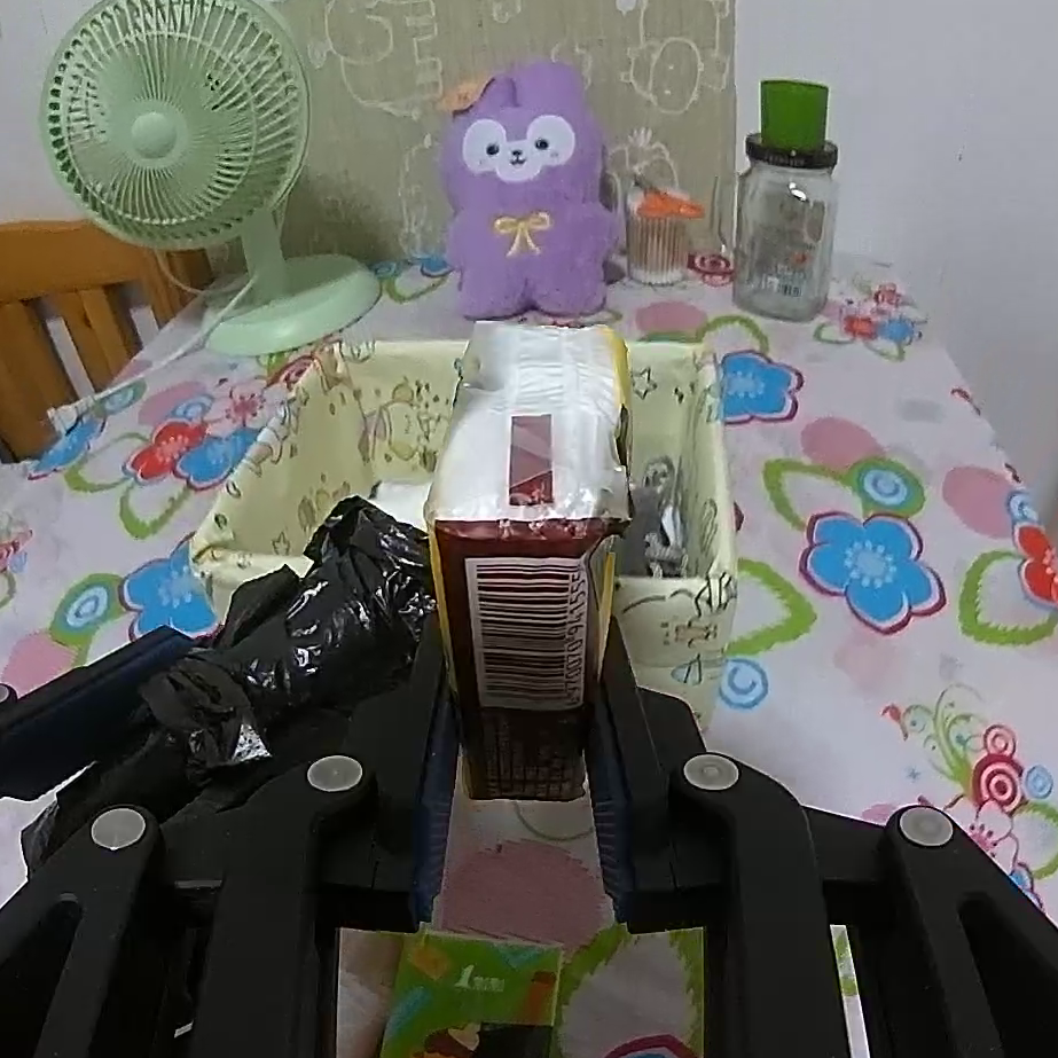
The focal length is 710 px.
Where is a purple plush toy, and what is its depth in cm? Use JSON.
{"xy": [529, 190], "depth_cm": 52.0}
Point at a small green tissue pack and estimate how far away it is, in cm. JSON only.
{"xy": [469, 1039], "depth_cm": 16.3}
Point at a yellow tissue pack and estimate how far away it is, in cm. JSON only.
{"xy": [533, 520], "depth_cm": 7.4}
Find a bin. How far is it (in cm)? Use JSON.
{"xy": [695, 593], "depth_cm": 20.9}
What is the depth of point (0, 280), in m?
0.717
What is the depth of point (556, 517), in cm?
7.4
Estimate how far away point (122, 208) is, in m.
0.442
